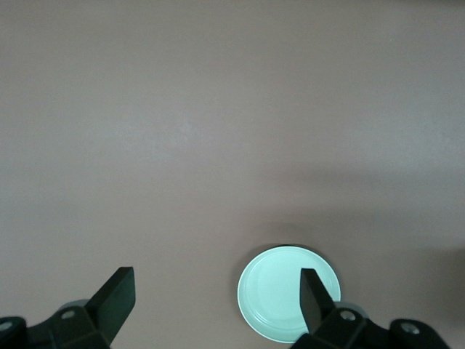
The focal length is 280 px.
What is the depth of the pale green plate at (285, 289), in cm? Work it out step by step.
Real span ~ 18.8 cm
Endpoints: (250, 326), (319, 256)
Apparent span = sqrt((319 - 250)**2 + (326 - 256)**2) = 98 px
Distance from the camera = focal length * real span / apparent span = 280 * 18.8 / 98 = 53.7 cm
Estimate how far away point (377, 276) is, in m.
0.541
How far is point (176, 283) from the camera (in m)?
0.562
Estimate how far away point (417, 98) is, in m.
0.512
